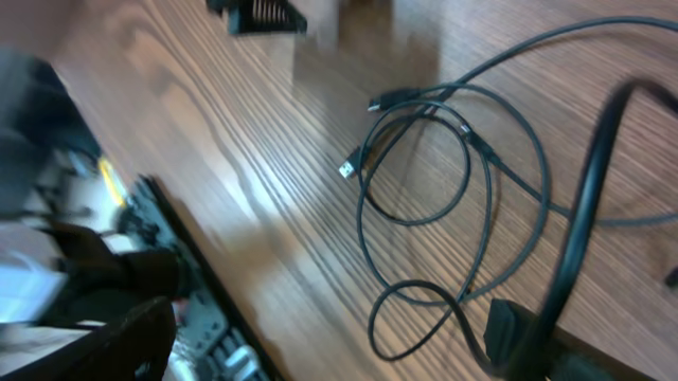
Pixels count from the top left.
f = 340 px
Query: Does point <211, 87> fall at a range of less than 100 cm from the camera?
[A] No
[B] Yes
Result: B
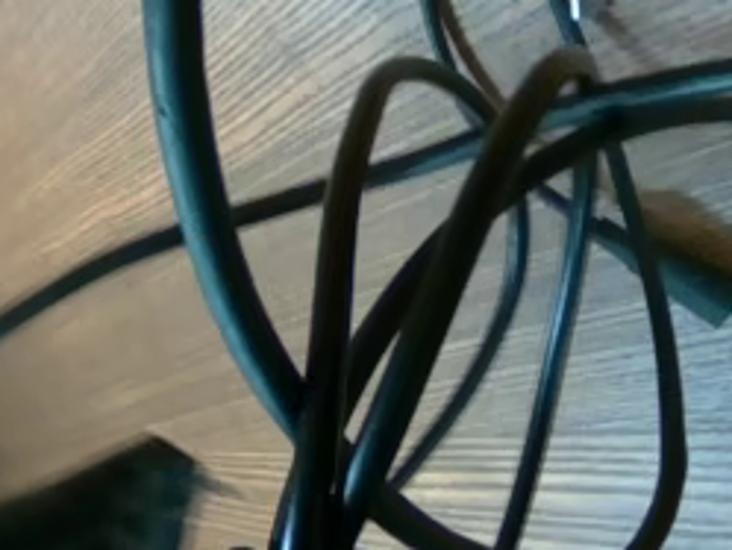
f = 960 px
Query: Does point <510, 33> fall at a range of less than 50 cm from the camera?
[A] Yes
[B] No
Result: A
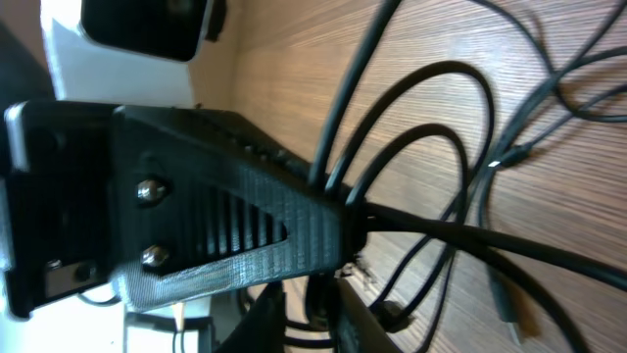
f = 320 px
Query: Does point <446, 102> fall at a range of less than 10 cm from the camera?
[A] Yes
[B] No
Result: B
